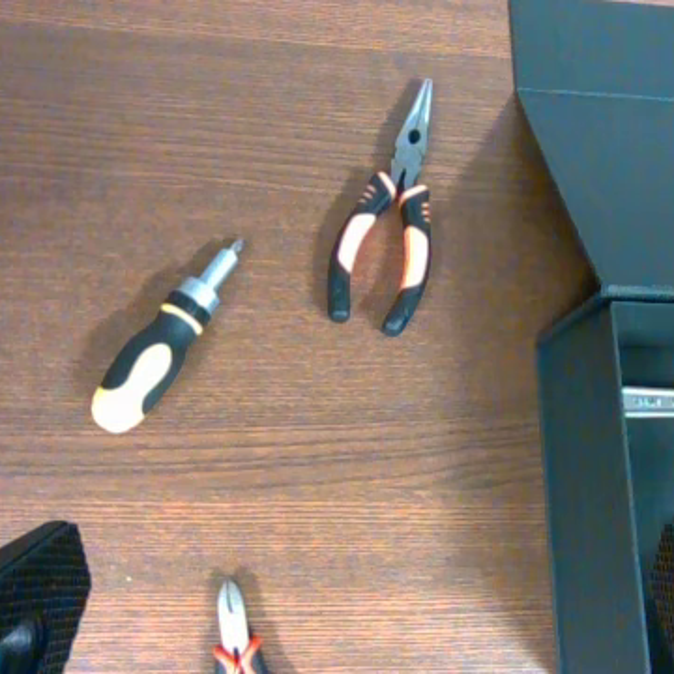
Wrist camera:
(1) Is the gap between the fingertips and the long-nose pliers seen at (392, 186) smaller than 19 centimetres?
Solution: no
(2) Report the distance the screwdriver lies ahead of the fingertips along the gripper's heading. In cm, please. A rough figure will do. Spell it out.
Solution: eighteen centimetres
(3) Could you tell me how far to the left or right the screwdriver is from the fingers? In cm, please. A rough figure will do. Spell it out.
Solution: left by eleven centimetres
